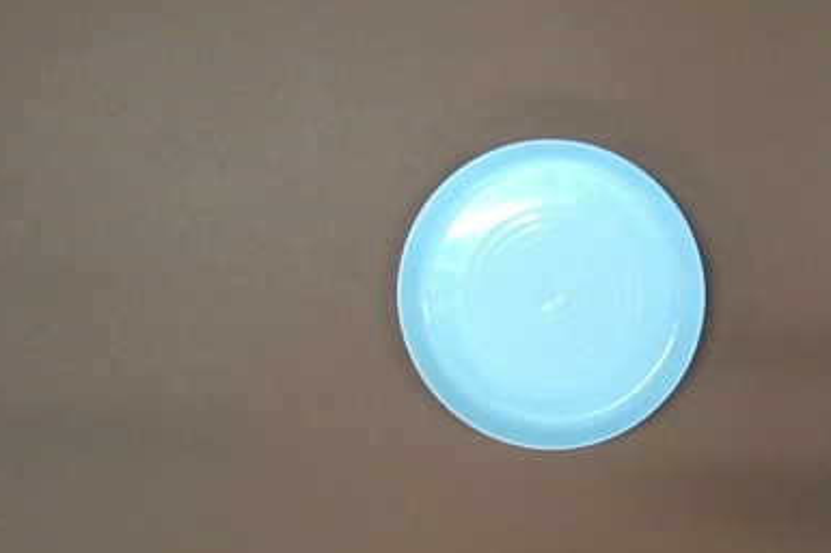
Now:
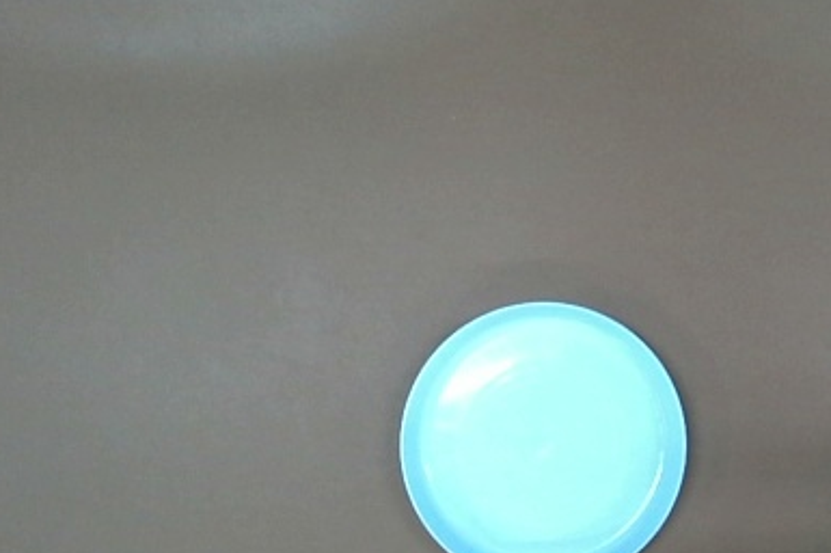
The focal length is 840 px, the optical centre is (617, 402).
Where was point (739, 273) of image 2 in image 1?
[788, 134]
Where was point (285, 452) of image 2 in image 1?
[278, 273]
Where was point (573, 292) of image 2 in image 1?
[600, 133]
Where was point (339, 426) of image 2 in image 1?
[337, 252]
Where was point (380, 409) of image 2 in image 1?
[382, 239]
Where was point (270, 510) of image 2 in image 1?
[259, 333]
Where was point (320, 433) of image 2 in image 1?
[316, 257]
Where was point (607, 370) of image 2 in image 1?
[629, 225]
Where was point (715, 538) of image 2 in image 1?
[721, 419]
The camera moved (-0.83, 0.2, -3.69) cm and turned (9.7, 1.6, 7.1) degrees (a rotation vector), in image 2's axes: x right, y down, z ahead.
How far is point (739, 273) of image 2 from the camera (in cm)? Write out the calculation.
Match in image 1: (788, 134)
Lens distortion: small
Corrected for the turn = (788, 134) rotated by (-9.7, -1.6, -7.1) degrees = (733, 268)
Disparity in x = 733 - 739 = -6 px, too small to triangulate
Depth: about 56.6 cm
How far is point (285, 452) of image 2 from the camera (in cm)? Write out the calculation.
Match in image 1: (278, 273)
Lens distortion: small
Corrected for the turn = (278, 273) rotated by (-9.7, -1.6, -7.1) degrees = (248, 460)
Disparity in x = 248 - 285 = -37 px
Pixels from centre = 248 - 617 = -369 px
Depth = (focal length * move right - pixels from centre * move ahead) / disparity = (840 * (-0.83) - (-369) * (-3.69)) / (-37) = (-697.2 - 1361.61) / (-37) = -2058.81 / (-37) = 55.6 cm
